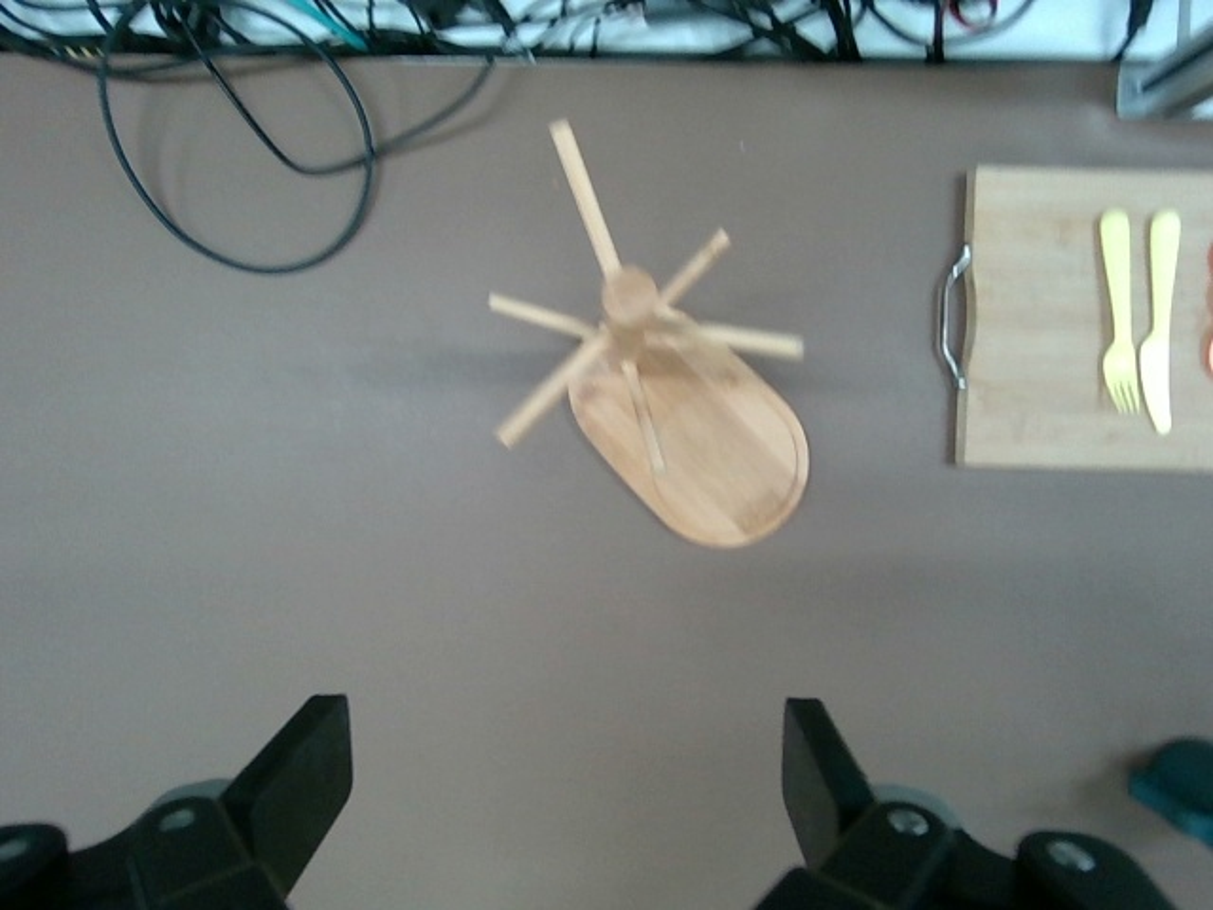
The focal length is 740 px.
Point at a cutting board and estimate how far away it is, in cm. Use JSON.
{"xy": [1033, 408], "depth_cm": 59.1}
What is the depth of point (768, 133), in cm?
59.7
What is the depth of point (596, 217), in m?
0.34
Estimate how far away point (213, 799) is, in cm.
12.0
